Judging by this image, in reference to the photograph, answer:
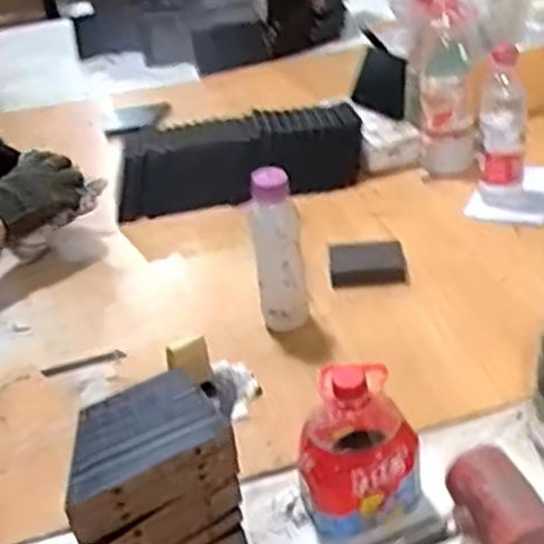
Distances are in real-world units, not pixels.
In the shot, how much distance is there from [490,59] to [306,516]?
0.662m

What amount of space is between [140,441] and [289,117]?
31.31 inches

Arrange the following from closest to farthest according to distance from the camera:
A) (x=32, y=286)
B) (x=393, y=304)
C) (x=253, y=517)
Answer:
(x=253, y=517) → (x=393, y=304) → (x=32, y=286)

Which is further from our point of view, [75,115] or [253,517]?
[75,115]

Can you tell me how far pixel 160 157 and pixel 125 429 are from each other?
0.702 m

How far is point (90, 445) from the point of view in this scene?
1.926ft

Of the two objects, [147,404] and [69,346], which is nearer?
[147,404]

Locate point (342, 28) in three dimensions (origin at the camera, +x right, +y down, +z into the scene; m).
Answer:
(0.160, -0.539, 1.802)

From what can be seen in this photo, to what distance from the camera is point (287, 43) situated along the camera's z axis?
1.781 m

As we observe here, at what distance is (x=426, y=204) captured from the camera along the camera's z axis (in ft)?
3.856

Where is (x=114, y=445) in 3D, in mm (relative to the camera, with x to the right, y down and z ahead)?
(-117, 130, 584)

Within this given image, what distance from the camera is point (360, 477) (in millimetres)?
667

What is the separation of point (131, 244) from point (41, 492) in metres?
0.493

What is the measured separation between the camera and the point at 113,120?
1.529 m

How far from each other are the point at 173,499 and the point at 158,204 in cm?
71.8

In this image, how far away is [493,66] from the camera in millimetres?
1058

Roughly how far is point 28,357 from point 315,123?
0.575 metres

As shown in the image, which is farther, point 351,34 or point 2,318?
point 351,34

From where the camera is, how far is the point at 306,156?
1246mm

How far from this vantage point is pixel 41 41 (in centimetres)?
206.3

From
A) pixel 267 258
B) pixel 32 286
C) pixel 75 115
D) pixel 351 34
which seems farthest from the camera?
pixel 351 34

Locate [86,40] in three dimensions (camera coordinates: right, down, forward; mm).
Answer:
(-435, -543, 1941)

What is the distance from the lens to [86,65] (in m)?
1.801
